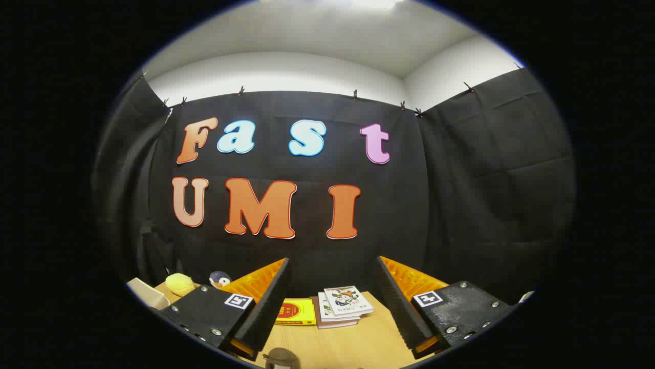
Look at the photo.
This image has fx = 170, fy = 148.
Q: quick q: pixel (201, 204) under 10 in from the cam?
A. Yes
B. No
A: B. No
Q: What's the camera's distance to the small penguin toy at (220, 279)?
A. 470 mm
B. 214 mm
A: A. 470 mm
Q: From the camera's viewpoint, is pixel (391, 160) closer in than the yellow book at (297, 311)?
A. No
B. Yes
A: A. No
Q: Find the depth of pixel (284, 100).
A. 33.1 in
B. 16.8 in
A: A. 33.1 in
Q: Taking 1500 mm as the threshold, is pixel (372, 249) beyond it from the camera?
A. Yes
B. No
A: B. No
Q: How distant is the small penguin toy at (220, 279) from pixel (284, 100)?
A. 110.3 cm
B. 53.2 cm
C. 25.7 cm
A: A. 110.3 cm
